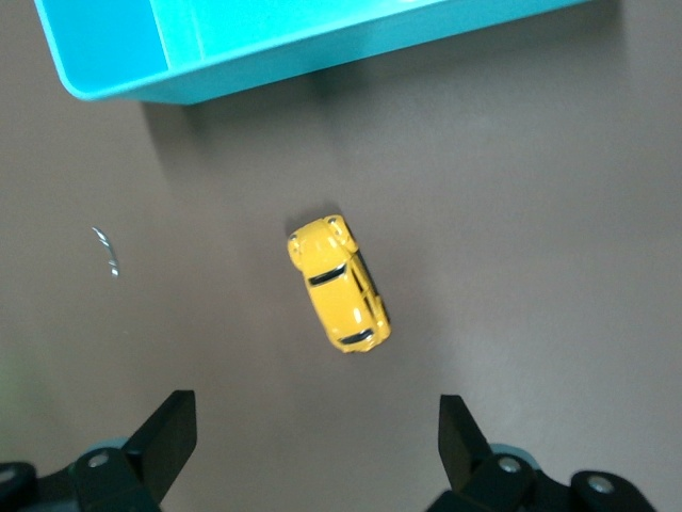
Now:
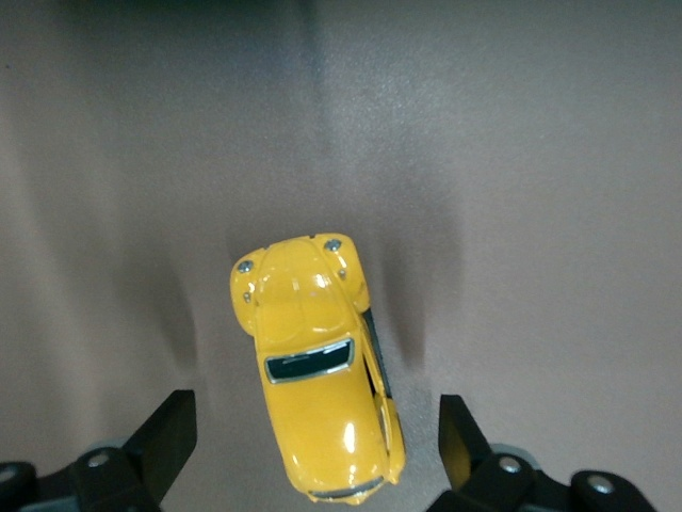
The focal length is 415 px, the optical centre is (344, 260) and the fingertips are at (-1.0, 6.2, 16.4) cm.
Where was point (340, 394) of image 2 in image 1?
[343, 291]
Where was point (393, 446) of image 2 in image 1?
[377, 318]
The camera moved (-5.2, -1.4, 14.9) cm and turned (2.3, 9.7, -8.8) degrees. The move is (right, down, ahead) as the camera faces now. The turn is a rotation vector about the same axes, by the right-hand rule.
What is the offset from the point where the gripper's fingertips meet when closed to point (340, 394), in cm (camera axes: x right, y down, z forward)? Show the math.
Same point in image 1: (343, 291)
Lens distortion: small
Without the rotation = (343, 291) rotated by (-2.3, -9.7, 8.8) degrees = (266, 302)
Parallax in y = 302 - 394 = -92 px
Pixels from centre = 302 - 260 = 42 px
Depth = (focal length · move down - pixels from centre · move ahead) / parallax = (415 · (-1.4) - 42 · 14.9) / (-92) = (-581 - 625.8) / (-92) = -1206.8 / (-92) = 13.1 cm
Right of the camera = (x - centre x) · depth / focal length = (340 - 344) · 13.1 / 415 = -0.1 cm
Down from the camera = (y - centre y) · depth / focal length = (394 - 260) · 13.1 / 415 = 4.2 cm
Offset = (right, down, depth) - fingertips = (-0.1, 4.2, 13.1) - (-1.0, 6.2, 16.4) = (0.9, -2.0, -3.3) cm
Would closing now pinch that exact spot? no
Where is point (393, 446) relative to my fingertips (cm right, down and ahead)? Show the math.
Same point in image 1: (377, 318)
Lens distortion: small
Without the rotation = (377, 318) rotated by (-2.3, -9.7, 8.8) degrees = (296, 334)
Parallax in y = 334 - 446 = -112 px
Pixels from centre = 334 - 260 = 74 px
Depth = (focal length · move down - pixels from centre · move ahead) / parallax = (415 · (-1.4) - 74 · 14.9) / (-112) = (-581 - 1102.6) / (-112) = -1683.6 / (-112) = 15.0 cm
Right of the camera = (x - centre x) · depth / focal length = (393 - 344) · 15.0 / 415 = 1.8 cm
Down from the camera = (y - centre y) · depth / focal length = (446 - 260) · 15.0 / 415 = 6.7 cm
Offset = (right, down, depth) - fingertips = (1.8, 6.7, 15.0) - (-1.0, 6.2, 16.4) = (2.8, 0.5, -1.4) cm
Would closing now pinch that exact spot? maybe
